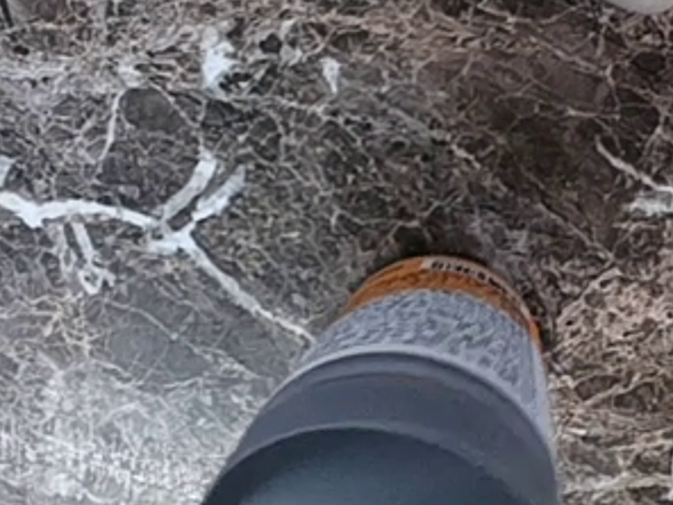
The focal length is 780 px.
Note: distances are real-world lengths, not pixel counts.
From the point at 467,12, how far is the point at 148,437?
14.7 centimetres

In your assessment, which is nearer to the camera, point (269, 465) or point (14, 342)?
point (269, 465)

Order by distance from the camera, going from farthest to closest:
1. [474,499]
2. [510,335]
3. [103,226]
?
[103,226] > [510,335] > [474,499]

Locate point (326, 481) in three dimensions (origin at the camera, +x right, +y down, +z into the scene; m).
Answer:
(-0.002, 0.028, 0.094)

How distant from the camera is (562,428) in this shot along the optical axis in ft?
0.657

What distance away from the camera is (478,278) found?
181mm

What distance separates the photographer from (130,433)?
0.720 ft

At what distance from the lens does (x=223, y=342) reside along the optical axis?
210 mm

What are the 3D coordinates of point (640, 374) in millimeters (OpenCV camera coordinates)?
(80, 34, 195)

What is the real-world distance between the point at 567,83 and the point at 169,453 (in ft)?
0.491

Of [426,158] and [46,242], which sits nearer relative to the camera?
[426,158]

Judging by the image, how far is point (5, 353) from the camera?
222mm

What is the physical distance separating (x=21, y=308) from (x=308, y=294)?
0.087m

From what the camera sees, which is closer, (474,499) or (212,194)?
(474,499)

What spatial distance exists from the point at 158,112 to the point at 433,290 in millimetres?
93

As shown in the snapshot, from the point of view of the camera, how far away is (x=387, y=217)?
0.646 ft

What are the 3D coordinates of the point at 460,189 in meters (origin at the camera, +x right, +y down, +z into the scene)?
(0.031, -0.016, 0.193)

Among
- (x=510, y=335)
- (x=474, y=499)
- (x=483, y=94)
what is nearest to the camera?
(x=474, y=499)

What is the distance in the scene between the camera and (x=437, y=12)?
18.6 centimetres

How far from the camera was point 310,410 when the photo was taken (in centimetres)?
10.2

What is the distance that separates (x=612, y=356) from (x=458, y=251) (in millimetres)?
50

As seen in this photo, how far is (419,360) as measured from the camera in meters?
0.114

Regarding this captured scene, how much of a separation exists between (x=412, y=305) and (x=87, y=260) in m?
0.110
